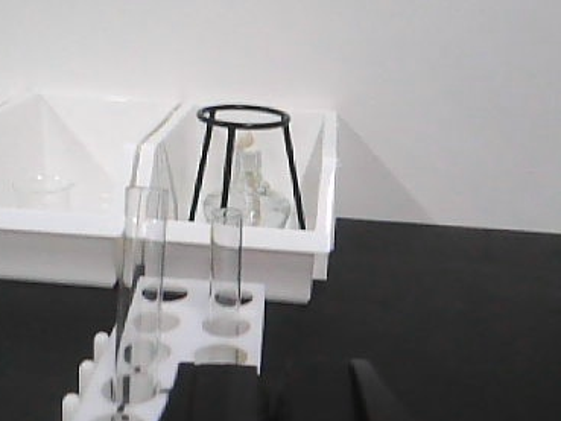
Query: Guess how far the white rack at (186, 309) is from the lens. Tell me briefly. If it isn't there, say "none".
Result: Roughly 36.9 cm from the viewpoint.
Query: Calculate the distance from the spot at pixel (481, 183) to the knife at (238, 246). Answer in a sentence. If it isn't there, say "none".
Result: none
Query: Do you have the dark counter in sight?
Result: Yes
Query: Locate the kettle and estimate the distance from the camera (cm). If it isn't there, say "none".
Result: none
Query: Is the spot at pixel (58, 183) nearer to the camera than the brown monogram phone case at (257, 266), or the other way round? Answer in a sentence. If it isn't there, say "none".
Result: none
